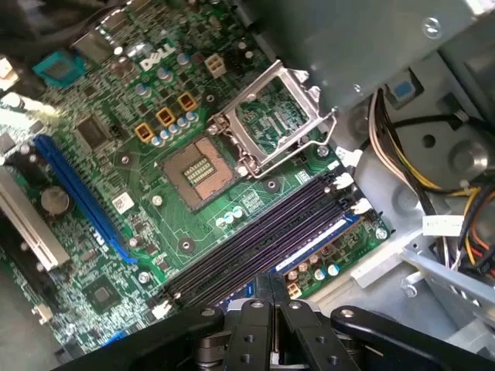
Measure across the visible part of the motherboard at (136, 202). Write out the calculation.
Physical size ≈ 24.2 cm
Edges: (17, 283), (299, 93)
Size in pixels = √((299 − 17)² + (283 − 93)²) = 340 px
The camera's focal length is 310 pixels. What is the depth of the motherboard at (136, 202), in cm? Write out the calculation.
Distance = focal length × physical size ÷ size in pixels = 310 × 24.2 ÷ 340 = 22.1 cm
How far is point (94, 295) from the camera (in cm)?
22.2
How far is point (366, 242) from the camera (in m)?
0.22
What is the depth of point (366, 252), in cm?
22.0
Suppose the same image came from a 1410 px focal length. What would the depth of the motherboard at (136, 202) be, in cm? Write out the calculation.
Distance = focal length × physical size ÷ size in pixels = 1410 × 24.2 ÷ 340 = 100.4 cm
